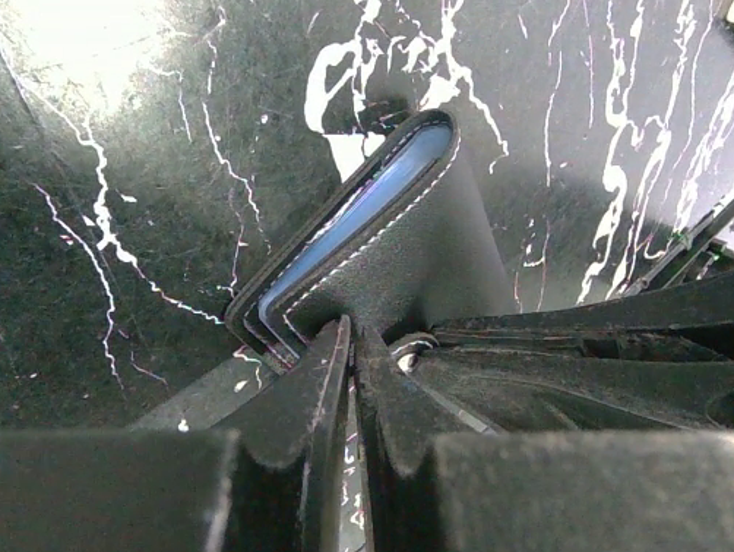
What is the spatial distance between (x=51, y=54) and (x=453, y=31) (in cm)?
10.0

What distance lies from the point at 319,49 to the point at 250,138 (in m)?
0.025

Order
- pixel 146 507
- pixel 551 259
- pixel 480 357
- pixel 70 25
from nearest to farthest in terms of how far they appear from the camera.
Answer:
pixel 146 507 → pixel 70 25 → pixel 480 357 → pixel 551 259

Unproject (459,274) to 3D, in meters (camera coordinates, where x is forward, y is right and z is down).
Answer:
(0.166, 0.027, 0.000)

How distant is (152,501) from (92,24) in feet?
0.287

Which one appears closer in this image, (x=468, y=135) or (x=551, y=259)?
(x=468, y=135)

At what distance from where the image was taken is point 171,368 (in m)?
0.137

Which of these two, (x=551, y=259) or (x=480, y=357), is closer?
(x=480, y=357)

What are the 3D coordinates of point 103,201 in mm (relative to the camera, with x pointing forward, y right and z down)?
(107, -50, -14)

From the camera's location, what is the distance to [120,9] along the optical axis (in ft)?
0.308

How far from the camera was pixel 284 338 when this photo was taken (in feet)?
0.454

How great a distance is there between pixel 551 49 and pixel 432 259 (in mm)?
87

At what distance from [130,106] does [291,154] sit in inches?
1.55

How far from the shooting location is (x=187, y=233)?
0.123 m

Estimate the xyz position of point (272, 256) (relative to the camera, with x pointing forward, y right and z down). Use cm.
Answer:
(14.2, -2.3, -0.5)

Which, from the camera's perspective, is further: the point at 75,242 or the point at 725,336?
the point at 725,336

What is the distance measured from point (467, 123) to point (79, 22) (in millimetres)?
112

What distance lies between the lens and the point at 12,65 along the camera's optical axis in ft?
0.285

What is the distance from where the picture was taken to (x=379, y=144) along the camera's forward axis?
151mm

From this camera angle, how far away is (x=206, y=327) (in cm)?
13.8

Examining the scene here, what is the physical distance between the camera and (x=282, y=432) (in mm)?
80

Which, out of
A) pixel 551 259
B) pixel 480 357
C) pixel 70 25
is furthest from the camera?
pixel 551 259

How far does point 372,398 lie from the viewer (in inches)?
3.72
